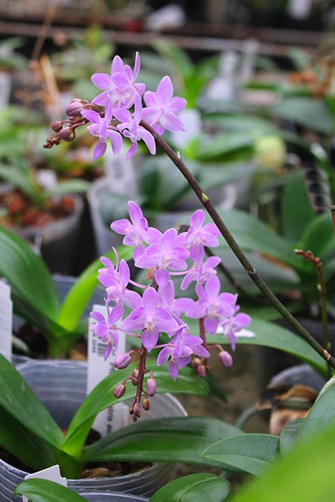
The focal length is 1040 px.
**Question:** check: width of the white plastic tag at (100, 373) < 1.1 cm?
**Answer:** No

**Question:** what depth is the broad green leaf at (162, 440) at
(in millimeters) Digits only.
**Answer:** 687

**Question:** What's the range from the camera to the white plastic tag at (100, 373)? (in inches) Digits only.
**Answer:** 29.3

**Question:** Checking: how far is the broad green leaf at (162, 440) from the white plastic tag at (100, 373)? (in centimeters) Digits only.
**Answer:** 8.1

